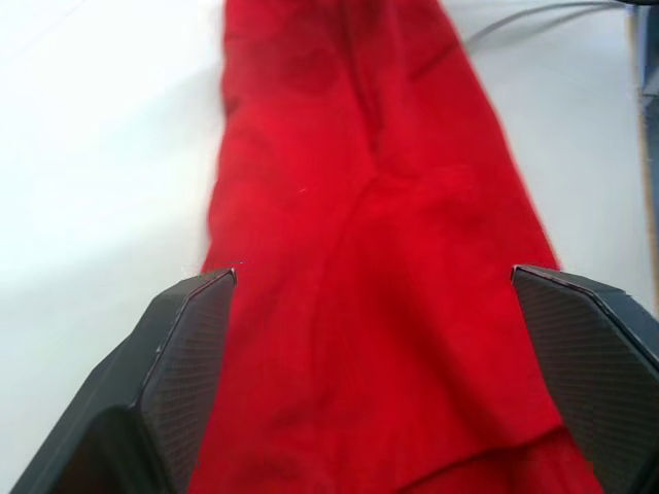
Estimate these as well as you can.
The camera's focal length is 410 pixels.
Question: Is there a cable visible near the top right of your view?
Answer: Yes, a thin dark cable runs across the top right.

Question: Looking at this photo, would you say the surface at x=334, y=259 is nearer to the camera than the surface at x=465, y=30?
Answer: Yes.

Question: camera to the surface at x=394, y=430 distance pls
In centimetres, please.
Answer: 14.4 cm.

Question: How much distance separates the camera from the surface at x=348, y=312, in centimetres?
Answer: 17.2 cm.

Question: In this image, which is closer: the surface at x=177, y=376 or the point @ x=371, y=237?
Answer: The surface at x=177, y=376.

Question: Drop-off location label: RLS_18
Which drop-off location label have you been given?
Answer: The drop-off location label is RLS_18.

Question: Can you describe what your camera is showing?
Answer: A piece of red fabric lies on a white surface between two dark gripper fingers, with a thin cable near the top right.

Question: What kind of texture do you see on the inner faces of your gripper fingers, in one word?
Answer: Ridged

